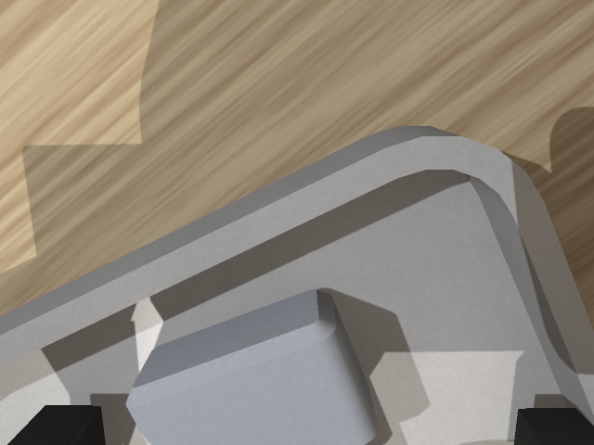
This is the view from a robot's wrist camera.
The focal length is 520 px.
Question: Would you say the charger at (258,381) sits under 3 centimetres away from the camera? True or false?
Answer: False

Question: What's the z-distance of pixel (537,387) from the camera? Report lengths in centimeters.
Answer: 10.2

Question: What's the camera's distance to pixel (391,419)? Report lengths in centimeters.
Answer: 10.4

Question: Estimate the camera's range to pixel (556,398). Report lengths in centimeters.
Answer: 10.2

Question: How far back from the lens is pixel (67,204)? Report lengths in centimeters.
Answer: 9.6

Question: How much distance separates the camera from pixel (174,95)? Report lengths in centimeters.
Answer: 9.1

